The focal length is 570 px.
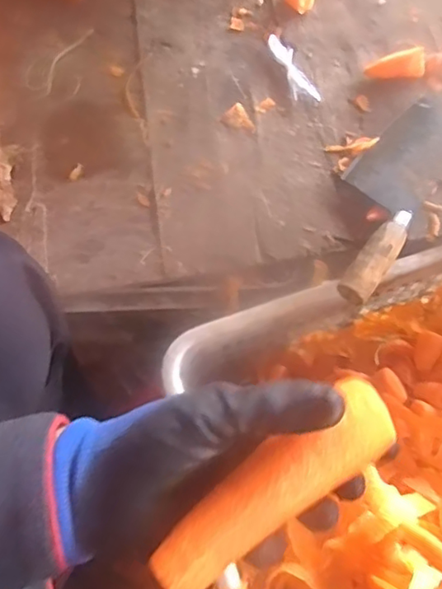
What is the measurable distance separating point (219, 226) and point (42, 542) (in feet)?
1.160

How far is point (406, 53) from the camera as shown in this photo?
1.902 ft

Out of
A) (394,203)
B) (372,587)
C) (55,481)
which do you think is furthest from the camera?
(394,203)

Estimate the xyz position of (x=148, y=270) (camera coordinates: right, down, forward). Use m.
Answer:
(-0.072, -0.024, 0.559)

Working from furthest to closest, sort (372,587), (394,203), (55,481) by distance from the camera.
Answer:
1. (394,203)
2. (372,587)
3. (55,481)

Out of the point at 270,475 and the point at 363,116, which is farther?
the point at 363,116

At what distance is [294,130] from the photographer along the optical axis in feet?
1.911

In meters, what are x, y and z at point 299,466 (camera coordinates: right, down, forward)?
(0.039, 0.084, 0.283)

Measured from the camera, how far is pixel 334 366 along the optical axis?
2.155 feet

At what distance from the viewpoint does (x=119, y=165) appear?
1.941 ft

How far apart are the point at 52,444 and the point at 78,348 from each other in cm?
50.5

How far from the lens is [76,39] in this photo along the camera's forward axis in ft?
2.063

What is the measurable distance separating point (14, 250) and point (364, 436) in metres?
0.300

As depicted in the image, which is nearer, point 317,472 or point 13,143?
point 317,472

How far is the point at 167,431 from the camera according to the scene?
279mm

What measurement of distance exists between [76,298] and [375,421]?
13.55 inches

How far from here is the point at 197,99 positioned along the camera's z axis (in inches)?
23.86

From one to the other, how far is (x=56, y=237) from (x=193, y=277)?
14.4cm

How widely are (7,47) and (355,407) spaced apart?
22.42 inches

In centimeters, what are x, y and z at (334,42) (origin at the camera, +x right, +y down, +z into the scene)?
(12.8, -28.4, 61.7)

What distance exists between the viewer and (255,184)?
57.0 centimetres

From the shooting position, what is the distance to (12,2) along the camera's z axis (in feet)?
2.087

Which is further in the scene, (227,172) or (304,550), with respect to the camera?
(227,172)
